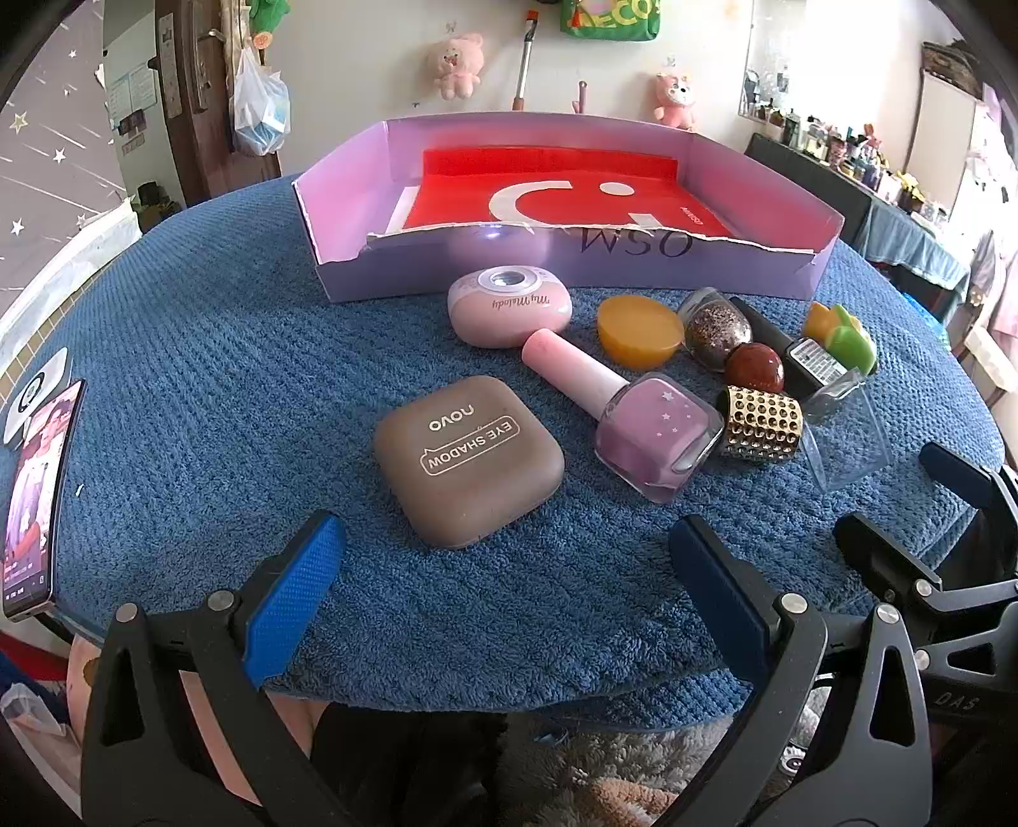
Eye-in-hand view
Operator: Which way, left or right, should the pink nail polish bottle be dragged across the image to reach the brown compact?
[A] left
[B] right
Robot: [A] left
Operator: Down or up in the picture: which way must the brown compact go to end up at the lilac box at (572, 190)?
[A] down
[B] up
Robot: [B] up
Operator: Is the gripper opening of 10 centimeters wide enough to fit around the pink case at (509, 307)?
[A] Yes
[B] No
Robot: [A] Yes
Operator: Using the pink case at (509, 307) as the anchor, which vertical direction in the image is the brown compact? Choose up or down.
[A] down
[B] up
Robot: [A] down
Operator: camera-relative depth of the lilac box at (572, 190) versus the pink nail polish bottle: closer or farther?
[A] farther
[B] closer
Robot: [A] farther
